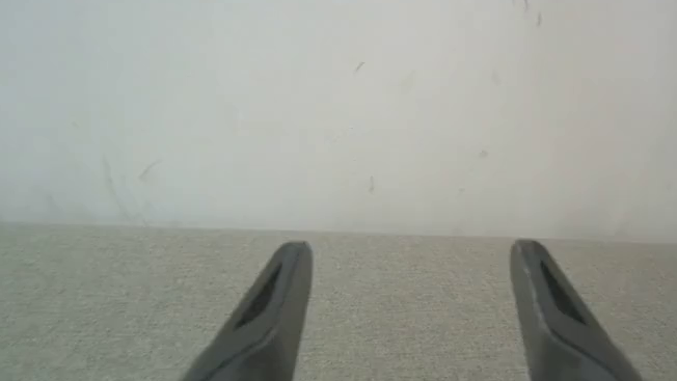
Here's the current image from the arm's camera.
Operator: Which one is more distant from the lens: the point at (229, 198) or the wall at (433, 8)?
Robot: point at (229, 198)
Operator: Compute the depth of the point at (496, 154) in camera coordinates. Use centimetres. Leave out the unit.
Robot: 58.0
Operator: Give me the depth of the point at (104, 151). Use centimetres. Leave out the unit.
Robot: 56.1
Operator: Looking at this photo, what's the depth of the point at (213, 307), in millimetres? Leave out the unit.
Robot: 332
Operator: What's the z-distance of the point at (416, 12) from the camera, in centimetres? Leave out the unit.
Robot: 51.0
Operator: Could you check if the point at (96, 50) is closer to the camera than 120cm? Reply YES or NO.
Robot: YES
